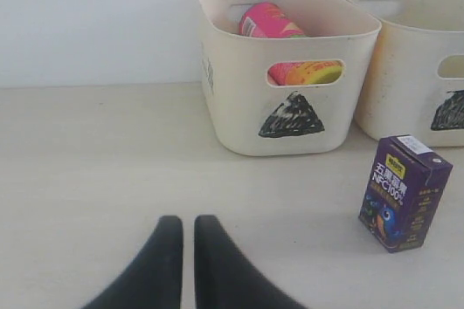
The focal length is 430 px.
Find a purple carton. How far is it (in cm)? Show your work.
Pixel: (403, 193)
Opposite edges: (381, 243), (420, 141)
Apparent size = √((420 - 381)² + (243 - 141)²) = 109 px
Physical size ≈ 9.4 cm
Depth = focal length · physical size / apparent size = 430 · 9.4 / 109 = 37.1 cm
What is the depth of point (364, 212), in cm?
40.0
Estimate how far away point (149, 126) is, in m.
0.572
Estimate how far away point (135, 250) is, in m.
0.379
